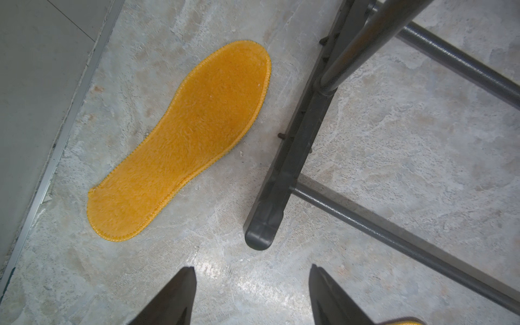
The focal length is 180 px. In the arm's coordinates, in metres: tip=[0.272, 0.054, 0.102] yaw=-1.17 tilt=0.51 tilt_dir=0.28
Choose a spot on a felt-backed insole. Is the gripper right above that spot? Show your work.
Felt-backed insole: pixel (210, 115)
Where the gripper would land: (247, 231)
Error right in the picture ≈ -0.038 m
Error up in the picture ≈ 0.106 m
Picture right, in the arm's axes = (cos(yaw), sin(yaw)) = (cos(-1.17), sin(-1.17)) = (0.390, -0.921)
Picture up, in the arm's axes = (-sin(yaw), cos(yaw)) = (0.921, 0.390)
Move = error right × picture right + error up × picture up = -0.038 × (0.390, -0.921) + 0.106 × (0.921, 0.390) = (0.083, 0.076) m
Goal = tip + move = (0.272, 0.054) + (0.083, 0.076) = (0.355, 0.130) m
Length of the move = √(0.083² + 0.076²) = 0.113 m
Lined up (within 0.02 m)? 0.113 ≥ 0.02, so no
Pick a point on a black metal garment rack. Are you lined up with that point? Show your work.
Black metal garment rack: pixel (356, 37)
Where the gripper would land: (247, 231)
Error right in the picture ≈ 0.067 m
Error up in the picture ≈ 0.129 m
Picture right, in the arm's axes = (cos(yaw), sin(yaw)) = (cos(-1.17), sin(-1.17)) = (0.390, -0.921)
Picture up, in the arm's axes = (-sin(yaw), cos(yaw)) = (0.921, 0.390)
Move = error right × picture right + error up × picture up = 0.067 × (0.390, -0.921) + 0.129 × (0.921, 0.390) = (0.145, -0.011) m
Goal = tip + move = (0.272, 0.054) + (0.145, -0.011) = (0.417, 0.043) m
Length of the move = √(0.145² + (-0.011)²) = 0.145 m
Lined up (within 0.02 m)? 0.145 ≥ 0.02, so no
